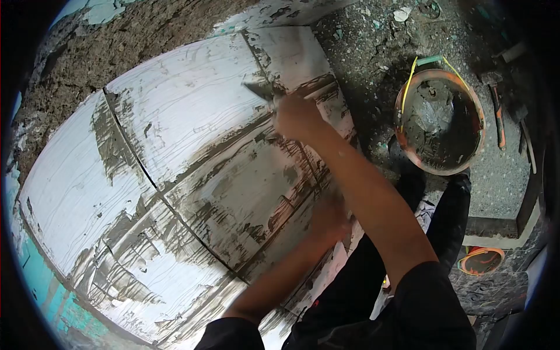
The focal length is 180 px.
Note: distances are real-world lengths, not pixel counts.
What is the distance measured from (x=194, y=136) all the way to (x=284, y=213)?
293 millimetres

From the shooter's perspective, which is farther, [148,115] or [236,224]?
[236,224]

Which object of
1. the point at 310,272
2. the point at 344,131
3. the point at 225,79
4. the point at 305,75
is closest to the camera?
the point at 225,79

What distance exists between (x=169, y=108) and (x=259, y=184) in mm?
264

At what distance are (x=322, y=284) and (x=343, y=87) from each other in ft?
2.655

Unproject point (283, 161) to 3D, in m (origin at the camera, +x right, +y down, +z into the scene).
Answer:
(0.006, -0.042, 0.467)

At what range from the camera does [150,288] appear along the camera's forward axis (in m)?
0.247

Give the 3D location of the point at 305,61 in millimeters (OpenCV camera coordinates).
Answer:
(80, -384, 508)

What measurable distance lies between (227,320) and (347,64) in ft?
2.697

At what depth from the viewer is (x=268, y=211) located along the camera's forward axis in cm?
44.1

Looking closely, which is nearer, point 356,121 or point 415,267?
point 415,267

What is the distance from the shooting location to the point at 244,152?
393mm

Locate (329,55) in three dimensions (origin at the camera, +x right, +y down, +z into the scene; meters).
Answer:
(0.189, -0.475, 0.565)

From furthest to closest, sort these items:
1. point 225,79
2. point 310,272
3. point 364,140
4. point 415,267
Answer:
point 364,140, point 310,272, point 225,79, point 415,267

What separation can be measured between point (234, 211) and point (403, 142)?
480mm

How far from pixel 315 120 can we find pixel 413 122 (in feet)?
1.492

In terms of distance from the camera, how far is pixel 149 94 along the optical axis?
0.801ft

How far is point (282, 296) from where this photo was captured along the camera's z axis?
290mm

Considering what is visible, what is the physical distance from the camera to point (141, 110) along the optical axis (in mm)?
240

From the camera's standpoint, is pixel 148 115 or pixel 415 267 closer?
pixel 415 267

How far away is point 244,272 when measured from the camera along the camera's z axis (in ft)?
1.306

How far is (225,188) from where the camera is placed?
1.207 feet

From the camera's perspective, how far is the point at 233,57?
0.350 meters
